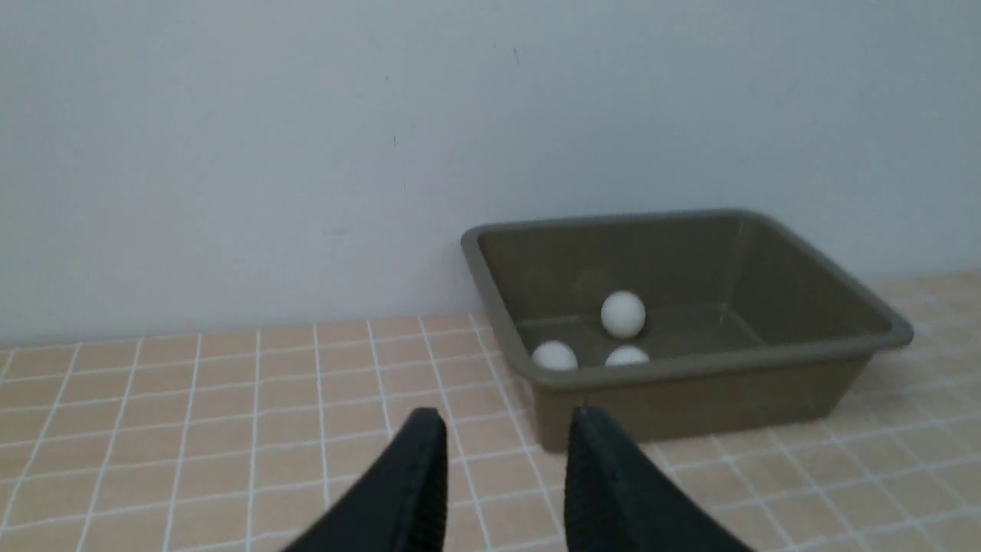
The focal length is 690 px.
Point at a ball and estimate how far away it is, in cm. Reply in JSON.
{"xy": [621, 313], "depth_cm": 62.5}
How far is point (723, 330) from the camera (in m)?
0.66
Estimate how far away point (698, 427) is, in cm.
51.8
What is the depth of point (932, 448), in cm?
54.1
